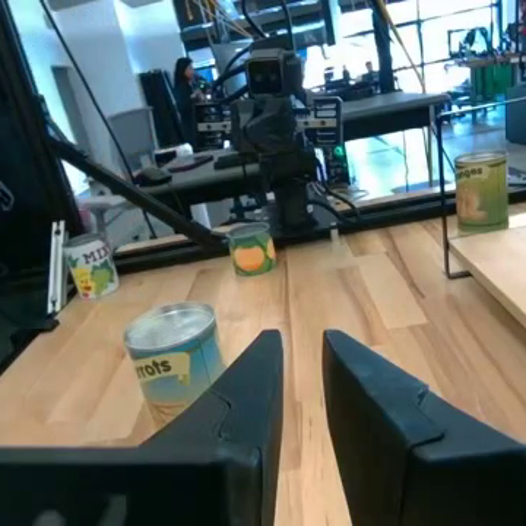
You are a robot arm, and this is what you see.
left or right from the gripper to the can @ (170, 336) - left
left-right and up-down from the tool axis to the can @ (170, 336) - left 3.0in, down 4.3in
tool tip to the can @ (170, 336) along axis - 8.0in
